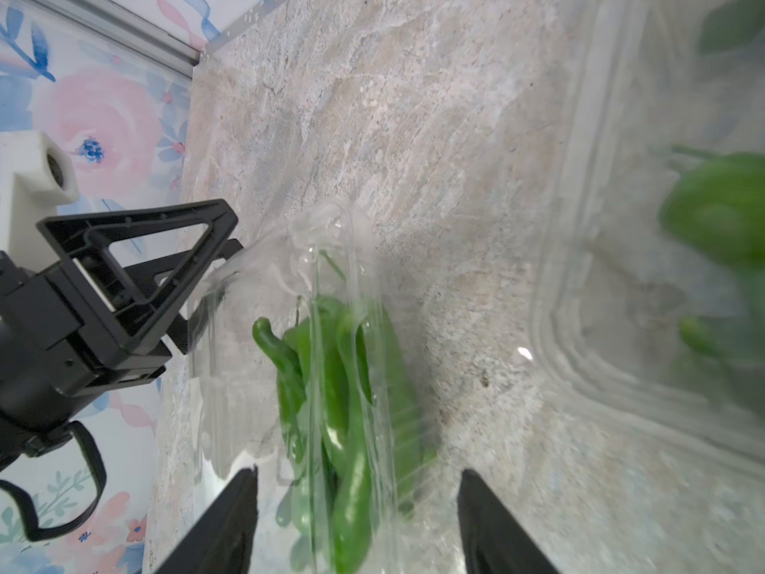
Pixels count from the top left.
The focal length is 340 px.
[request] on the wrist cam picture how far up or down is the container seen at column 761, row 406 from where the fingers aim
(Unit: centimeters) No need to be exact.
[reply] up: 2cm
[request] Left of the end effector or right of it, where's the container seen at column 761, row 406?
[reply] right
[request] From the tips of the fingers, how far forward along the approach axis is the container seen at column 761, row 406 (centimeters)? No need to be exact.
[reply] ~1cm
